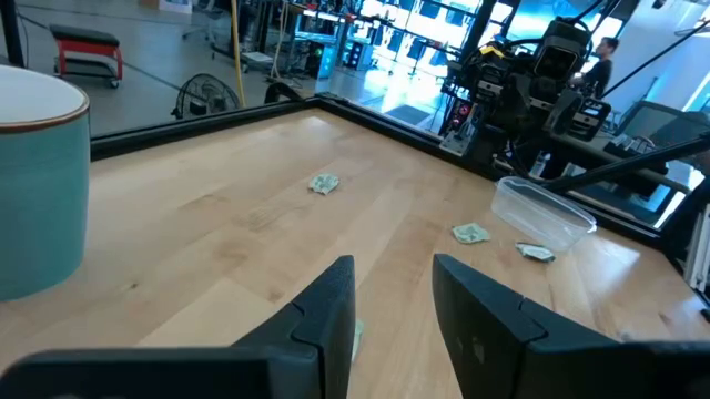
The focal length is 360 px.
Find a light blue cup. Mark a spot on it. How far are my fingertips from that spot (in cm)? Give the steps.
Where the fingertips would meet: at (391, 266), depth: about 11.0 cm
Light blue cup: at (42, 103), depth: about 19.8 cm
Forward = object depth - fingertip depth = 19.8 - 11.0 = 8.8 cm
Right of the fingertips: about -18.6 cm
Down from the fingertips: about -7.5 cm
Straight-line distance = sqrt(forward^2 + right^2 + down^2) = sqrt(8.8^2 + (-18.6)^2 + (-7.5)^2) = 21.9 cm
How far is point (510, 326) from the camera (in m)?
0.063
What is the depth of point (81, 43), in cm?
254.2
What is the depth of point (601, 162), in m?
0.977
